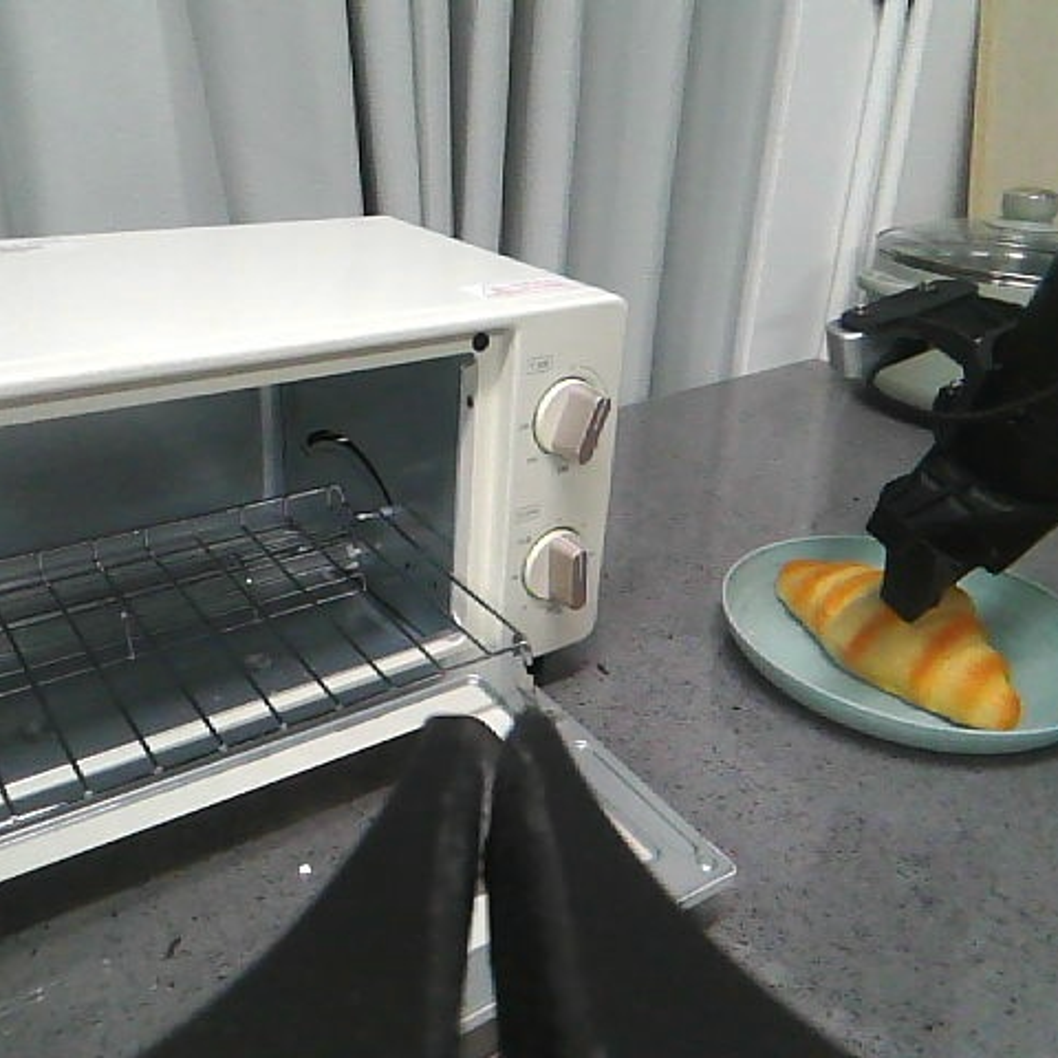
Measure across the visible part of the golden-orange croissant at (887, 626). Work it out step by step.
Real size ~ 13.5 cm
Edge pixels: (778, 581), (1008, 677)
Size in pixels = sqrt((1008 - 778)**2 + (677 - 581)**2) = 249 px
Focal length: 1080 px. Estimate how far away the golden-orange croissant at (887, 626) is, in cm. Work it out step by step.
Depth = focal length * real size / size in pixels = 1080 * 13.5 / 249 = 58.6 cm
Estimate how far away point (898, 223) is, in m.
1.079
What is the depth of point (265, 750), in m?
0.432
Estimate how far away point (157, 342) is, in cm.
37.4
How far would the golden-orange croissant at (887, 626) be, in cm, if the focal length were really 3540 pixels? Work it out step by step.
Depth = focal length * real size / size in pixels = 3540 * 13.5 / 249 = 191.9 cm
